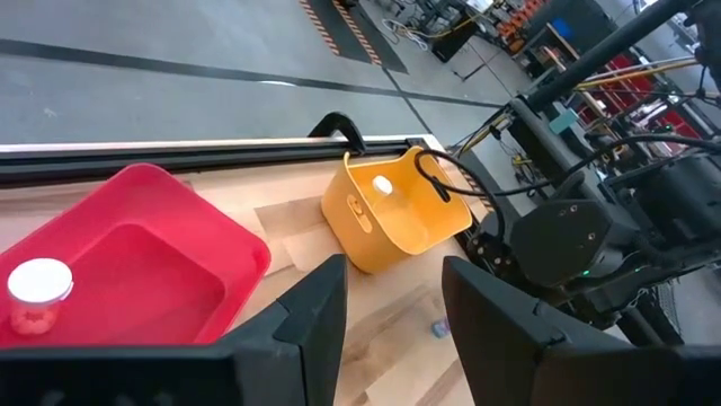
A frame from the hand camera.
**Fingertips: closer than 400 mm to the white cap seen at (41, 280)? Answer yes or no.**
yes

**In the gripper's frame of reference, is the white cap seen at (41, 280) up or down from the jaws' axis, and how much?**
down: 49 mm

